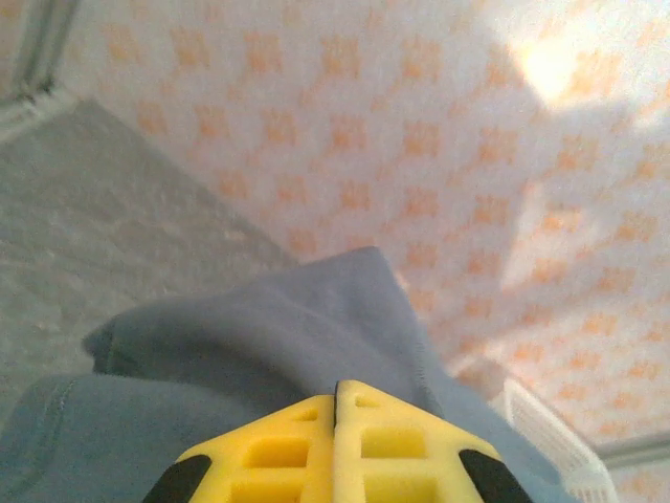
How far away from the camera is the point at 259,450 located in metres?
0.071

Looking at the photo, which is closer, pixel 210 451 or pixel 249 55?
pixel 210 451

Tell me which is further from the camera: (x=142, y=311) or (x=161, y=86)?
(x=161, y=86)

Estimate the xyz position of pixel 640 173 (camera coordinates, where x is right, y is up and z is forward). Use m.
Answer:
(0.380, 0.097, 0.499)

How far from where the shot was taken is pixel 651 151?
0.480 meters

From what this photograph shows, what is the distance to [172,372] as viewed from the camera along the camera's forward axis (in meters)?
0.251

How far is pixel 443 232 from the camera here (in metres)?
0.606

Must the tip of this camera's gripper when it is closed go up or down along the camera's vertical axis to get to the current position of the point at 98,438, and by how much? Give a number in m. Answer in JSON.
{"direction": "down", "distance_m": 0.073}

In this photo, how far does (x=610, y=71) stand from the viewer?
439mm

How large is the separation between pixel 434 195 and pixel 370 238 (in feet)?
0.397

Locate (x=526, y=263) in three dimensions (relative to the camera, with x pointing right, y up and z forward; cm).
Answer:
(29.3, -1.6, 61.2)

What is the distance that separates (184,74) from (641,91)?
53.9 centimetres

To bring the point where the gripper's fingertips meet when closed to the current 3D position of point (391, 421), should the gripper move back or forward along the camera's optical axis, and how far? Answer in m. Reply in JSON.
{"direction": "back", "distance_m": 0.020}

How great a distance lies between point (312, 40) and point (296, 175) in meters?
0.181

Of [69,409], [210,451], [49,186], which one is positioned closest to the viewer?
[210,451]

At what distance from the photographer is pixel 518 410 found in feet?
2.559

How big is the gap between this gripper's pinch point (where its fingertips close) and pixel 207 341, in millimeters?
169

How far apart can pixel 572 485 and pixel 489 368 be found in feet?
1.091

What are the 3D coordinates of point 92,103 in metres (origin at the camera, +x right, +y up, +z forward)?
(-0.331, 0.208, 0.570)

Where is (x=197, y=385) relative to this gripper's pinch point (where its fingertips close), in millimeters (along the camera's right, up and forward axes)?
(-81, -45, 154)

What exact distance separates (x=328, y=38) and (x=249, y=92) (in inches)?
4.88

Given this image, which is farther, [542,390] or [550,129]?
[542,390]

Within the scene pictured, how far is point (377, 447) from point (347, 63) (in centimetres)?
48.9

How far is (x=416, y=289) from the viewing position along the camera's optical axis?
684mm

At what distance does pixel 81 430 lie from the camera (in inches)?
9.38

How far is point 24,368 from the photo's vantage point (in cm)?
36.5

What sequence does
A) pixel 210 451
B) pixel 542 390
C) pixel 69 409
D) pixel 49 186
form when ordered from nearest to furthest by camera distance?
pixel 210 451 → pixel 69 409 → pixel 49 186 → pixel 542 390
